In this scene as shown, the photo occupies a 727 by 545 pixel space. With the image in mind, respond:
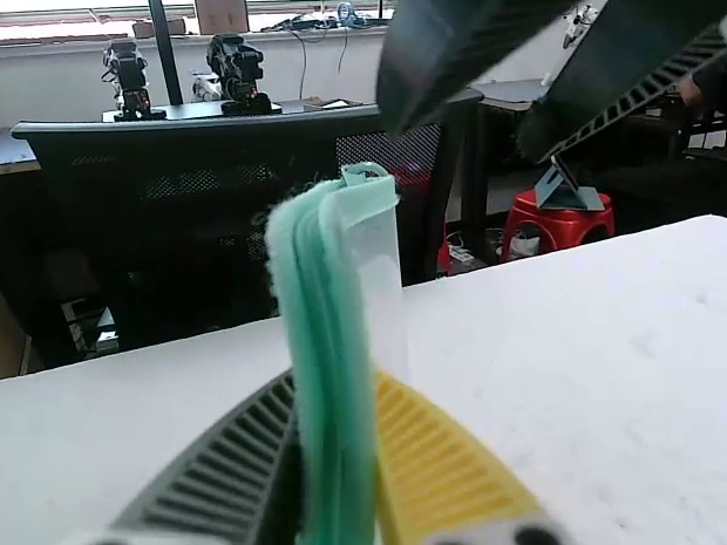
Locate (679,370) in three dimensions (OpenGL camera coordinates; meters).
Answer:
(0.243, -0.076, -0.408)

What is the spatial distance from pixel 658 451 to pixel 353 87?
1995 mm

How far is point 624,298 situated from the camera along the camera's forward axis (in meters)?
0.513

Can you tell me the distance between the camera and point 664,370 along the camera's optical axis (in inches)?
16.11

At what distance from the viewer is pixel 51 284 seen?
1.554 metres

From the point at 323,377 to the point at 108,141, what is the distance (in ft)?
1.511

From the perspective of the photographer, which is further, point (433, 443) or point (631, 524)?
point (631, 524)

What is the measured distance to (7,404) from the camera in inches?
16.89

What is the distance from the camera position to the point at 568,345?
1.474ft

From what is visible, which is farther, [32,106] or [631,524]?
[32,106]

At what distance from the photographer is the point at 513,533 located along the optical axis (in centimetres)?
7.8

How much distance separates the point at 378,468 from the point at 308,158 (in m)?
0.501

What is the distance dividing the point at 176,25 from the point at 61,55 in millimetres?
379

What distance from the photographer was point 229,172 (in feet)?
1.804

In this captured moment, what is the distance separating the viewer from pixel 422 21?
8.6 centimetres

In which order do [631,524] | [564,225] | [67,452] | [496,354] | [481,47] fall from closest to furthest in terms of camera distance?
1. [481,47]
2. [631,524]
3. [67,452]
4. [496,354]
5. [564,225]

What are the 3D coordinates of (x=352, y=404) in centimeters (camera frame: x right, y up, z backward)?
(-0.2, -2.7, -10.7)

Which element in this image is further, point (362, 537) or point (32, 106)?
point (32, 106)

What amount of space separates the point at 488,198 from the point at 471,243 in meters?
0.212

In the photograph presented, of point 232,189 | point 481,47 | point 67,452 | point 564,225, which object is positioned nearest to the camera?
point 481,47

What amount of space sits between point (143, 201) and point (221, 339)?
17.2 cm

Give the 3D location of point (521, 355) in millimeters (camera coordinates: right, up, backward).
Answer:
(131, -69, -440)

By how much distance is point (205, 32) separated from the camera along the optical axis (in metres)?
1.797
